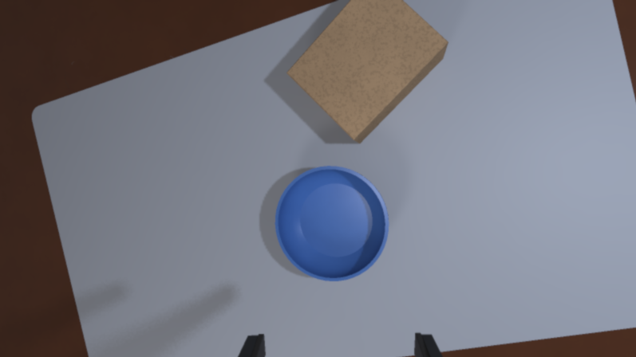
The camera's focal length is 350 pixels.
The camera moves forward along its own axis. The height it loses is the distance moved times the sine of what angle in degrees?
76
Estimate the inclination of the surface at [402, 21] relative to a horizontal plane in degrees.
0
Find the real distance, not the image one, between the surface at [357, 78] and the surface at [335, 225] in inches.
5.2
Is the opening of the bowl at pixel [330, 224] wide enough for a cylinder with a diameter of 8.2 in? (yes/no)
No
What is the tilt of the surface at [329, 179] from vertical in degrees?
52
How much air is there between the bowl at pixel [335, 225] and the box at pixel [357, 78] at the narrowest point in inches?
1.0
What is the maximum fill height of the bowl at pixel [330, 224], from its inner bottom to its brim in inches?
0.9
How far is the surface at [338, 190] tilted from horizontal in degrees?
0
